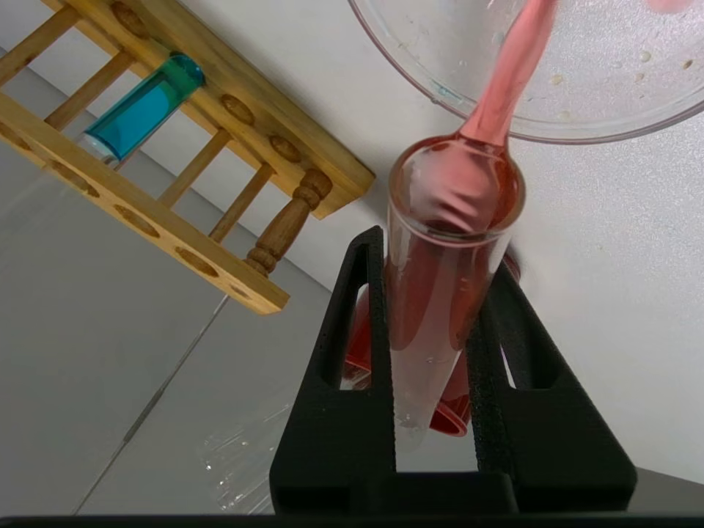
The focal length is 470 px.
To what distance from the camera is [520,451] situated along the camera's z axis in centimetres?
6.9

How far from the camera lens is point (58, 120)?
0.224m

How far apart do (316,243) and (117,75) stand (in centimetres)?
17.8

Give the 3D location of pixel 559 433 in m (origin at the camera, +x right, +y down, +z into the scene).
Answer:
(0.032, 0.026, 0.071)

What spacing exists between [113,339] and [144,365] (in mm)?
32

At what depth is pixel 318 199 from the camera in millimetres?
246

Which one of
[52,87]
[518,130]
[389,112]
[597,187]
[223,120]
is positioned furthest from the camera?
[52,87]

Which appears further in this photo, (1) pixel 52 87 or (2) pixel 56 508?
(1) pixel 52 87

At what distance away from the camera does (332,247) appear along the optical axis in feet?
1.197

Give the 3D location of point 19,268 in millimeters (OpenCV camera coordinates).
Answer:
(-243, 3, 361)

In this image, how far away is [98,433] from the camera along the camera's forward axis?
0.370m

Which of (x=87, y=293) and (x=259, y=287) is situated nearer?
(x=259, y=287)

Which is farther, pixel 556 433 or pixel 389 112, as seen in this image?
pixel 389 112

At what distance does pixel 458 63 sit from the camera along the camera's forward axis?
12.5 cm

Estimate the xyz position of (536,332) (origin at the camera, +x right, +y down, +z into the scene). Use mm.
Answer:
(36, 13, 90)

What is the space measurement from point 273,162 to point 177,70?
66 millimetres

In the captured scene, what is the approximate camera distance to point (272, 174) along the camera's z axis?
0.274m

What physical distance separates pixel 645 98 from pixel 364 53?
111mm

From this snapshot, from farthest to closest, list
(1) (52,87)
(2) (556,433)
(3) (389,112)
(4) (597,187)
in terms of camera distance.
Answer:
(1) (52,87) → (3) (389,112) → (4) (597,187) → (2) (556,433)

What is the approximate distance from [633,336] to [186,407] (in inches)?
13.24

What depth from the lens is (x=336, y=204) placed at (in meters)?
0.267

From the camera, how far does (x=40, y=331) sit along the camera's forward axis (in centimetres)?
36.2
